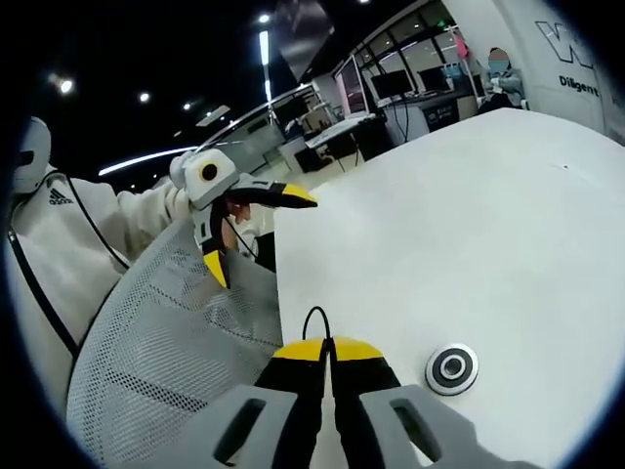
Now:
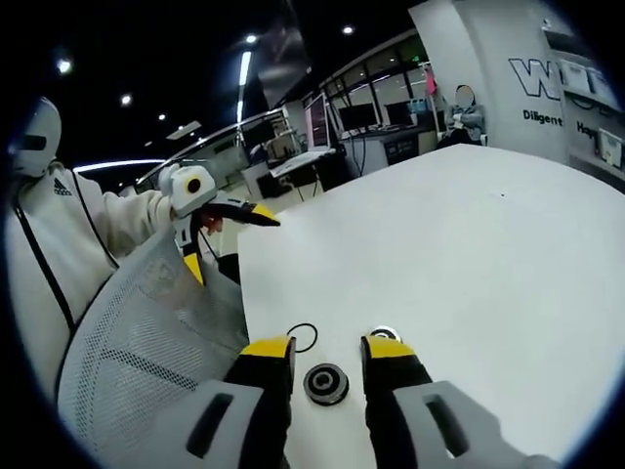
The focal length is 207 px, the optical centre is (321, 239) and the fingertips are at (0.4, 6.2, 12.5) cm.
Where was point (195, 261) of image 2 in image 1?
[216, 259]
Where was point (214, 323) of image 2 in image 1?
[244, 319]
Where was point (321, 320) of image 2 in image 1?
[368, 309]
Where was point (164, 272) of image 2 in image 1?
[181, 272]
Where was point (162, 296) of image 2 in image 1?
[180, 298]
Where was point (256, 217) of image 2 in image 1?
[288, 198]
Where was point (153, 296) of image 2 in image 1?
[169, 299]
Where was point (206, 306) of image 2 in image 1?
[234, 302]
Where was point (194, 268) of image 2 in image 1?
[215, 267]
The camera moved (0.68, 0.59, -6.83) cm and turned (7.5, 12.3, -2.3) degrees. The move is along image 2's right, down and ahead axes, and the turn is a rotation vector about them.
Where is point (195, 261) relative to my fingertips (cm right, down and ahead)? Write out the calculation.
Match in image 1: (216, 259)
Lens distortion: too large to triangulate
Depth: about 23.1 cm
Right of the camera: about -16.3 cm
Down from the camera: about 2.8 cm
Offset = (right, down, depth) - fingertips = (-16.3, 2.8, 23.1) - (0.4, 6.2, 12.5) = (-16.7, -3.4, 10.6) cm
Between the fingers? no
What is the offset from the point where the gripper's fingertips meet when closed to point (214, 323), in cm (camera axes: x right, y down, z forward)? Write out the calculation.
Match in image 1: (244, 319)
Lens distortion: too large to triangulate
Depth: about 25.5 cm
Right of the camera: about -15.7 cm
Down from the camera: about 12.3 cm
Offset = (right, down, depth) - fingertips = (-15.7, 12.3, 25.5) - (0.4, 6.2, 12.5) = (-16.1, 6.1, 13.0) cm
Between the fingers? no
